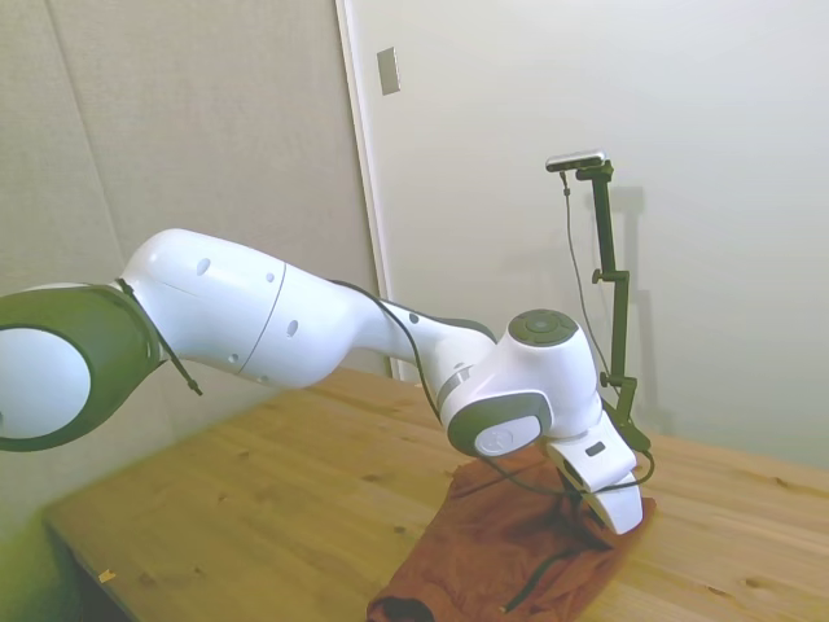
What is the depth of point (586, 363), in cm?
52.5
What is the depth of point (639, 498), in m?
0.56
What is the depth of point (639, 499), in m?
0.56
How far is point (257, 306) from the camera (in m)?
0.41
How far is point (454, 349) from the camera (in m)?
0.59
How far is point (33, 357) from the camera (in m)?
0.31
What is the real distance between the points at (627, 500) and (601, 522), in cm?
12.9
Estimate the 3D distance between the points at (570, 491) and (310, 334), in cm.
47.7
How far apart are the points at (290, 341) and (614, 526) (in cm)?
40.9
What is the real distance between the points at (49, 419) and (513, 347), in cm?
38.2
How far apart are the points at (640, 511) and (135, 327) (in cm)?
52.7
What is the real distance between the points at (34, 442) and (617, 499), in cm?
52.0
